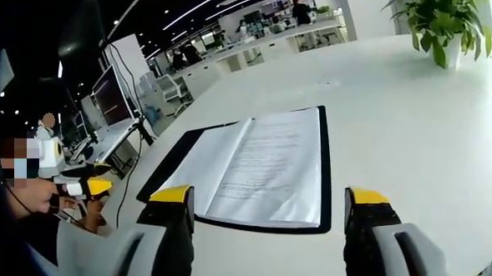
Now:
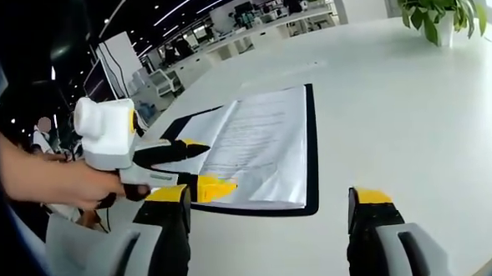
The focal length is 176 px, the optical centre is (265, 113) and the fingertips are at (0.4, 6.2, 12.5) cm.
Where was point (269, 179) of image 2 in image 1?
[287, 201]
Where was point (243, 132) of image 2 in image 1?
[259, 153]
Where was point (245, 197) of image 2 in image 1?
[265, 217]
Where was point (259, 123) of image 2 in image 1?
[275, 145]
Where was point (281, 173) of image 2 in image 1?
[299, 196]
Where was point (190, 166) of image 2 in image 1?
[206, 183]
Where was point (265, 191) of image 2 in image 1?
[284, 212]
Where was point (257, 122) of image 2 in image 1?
[273, 143]
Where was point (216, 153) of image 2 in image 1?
[233, 173]
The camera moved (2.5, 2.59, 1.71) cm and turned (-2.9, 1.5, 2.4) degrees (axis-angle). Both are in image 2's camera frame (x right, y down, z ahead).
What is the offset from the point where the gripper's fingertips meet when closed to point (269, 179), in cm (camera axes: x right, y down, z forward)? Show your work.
In image 1: (287, 201)
Lens distortion: too large to triangulate
Depth by eye ≈ 21.5 cm
Right of the camera ≈ 0.6 cm
Down from the camera ≈ 8.5 cm
Offset = (right, down, depth) − fingertips = (0.6, 8.5, 21.5) − (0.4, 6.2, 12.5) = (0.2, 2.3, 9.0) cm
Would the fingertips close on that exact spot? no
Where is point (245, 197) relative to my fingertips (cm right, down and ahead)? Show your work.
In image 1: (265, 217)
Lens distortion: too large to triangulate
Depth by eye ≈ 20.8 cm
Right of the camera ≈ -2.6 cm
Down from the camera ≈ 10.8 cm
Offset = (right, down, depth) − fingertips = (-2.6, 10.8, 20.8) − (0.4, 6.2, 12.5) = (-3.0, 4.6, 8.3) cm
Would the fingertips close on that exact spot? no
